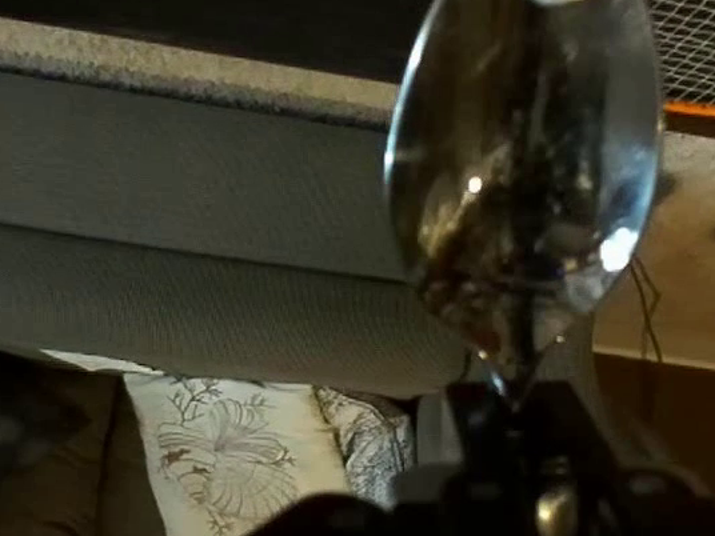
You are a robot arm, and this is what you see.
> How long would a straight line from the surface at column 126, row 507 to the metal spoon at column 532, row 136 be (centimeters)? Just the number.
191
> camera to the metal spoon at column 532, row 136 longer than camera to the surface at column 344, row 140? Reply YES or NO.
NO
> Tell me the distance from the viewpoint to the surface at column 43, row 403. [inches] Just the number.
70
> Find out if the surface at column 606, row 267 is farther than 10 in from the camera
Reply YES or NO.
NO
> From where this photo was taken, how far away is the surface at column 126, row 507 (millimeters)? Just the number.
1926
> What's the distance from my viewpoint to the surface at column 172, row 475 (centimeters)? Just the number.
166
